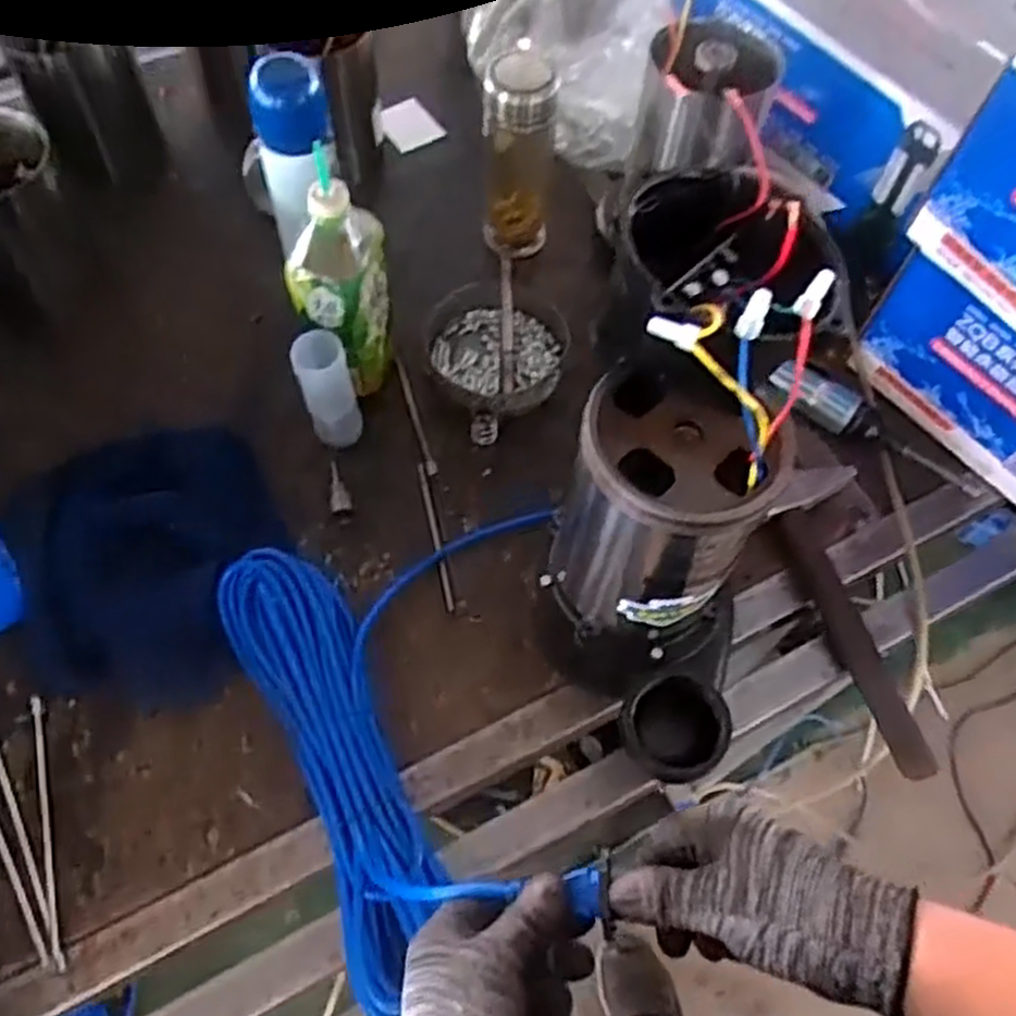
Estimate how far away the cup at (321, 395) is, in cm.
76.3
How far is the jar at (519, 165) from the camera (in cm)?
85.0
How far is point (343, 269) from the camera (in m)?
0.71
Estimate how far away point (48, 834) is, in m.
0.64
